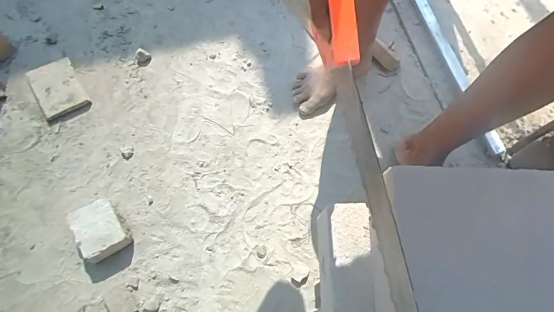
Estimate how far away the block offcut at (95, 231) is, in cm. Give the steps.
Edge pixels: (84, 206), (111, 255)
Real span: about 11.3 cm
Span in pixels = sqrt((111 - 84)^2 + (255 - 206)^2) = 56 px
Focal length: about 360 px
Distance from the camera = focal length * real span / span in pixels = 360 * 11.3 / 56 = 72.6 cm
